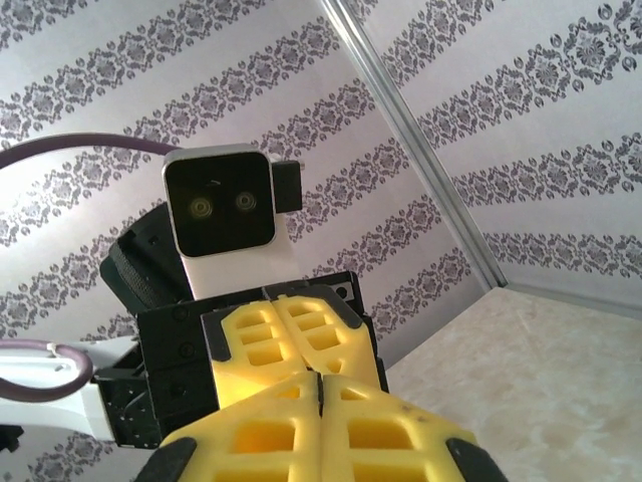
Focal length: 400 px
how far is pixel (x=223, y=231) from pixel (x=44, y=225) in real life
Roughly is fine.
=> 68 cm
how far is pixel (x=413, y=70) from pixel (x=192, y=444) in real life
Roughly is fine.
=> 74 cm
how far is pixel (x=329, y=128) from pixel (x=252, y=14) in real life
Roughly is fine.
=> 25 cm
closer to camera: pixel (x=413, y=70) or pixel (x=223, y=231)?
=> pixel (x=223, y=231)
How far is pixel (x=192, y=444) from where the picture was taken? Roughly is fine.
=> 6 cm
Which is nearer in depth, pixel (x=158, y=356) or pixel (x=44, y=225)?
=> pixel (x=158, y=356)
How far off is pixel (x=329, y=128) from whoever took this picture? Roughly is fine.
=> 78 cm
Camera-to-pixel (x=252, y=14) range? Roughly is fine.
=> 73 cm
